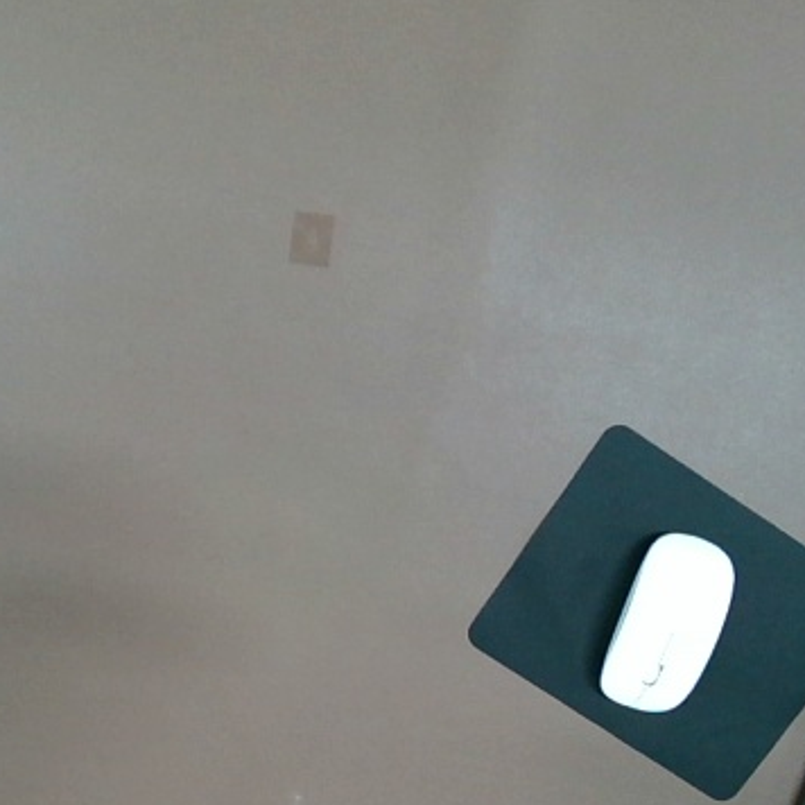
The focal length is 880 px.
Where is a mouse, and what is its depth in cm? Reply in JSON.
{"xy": [677, 604], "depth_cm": 52.2}
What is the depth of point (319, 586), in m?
0.55
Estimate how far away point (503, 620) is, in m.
0.55
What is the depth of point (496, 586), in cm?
54.5
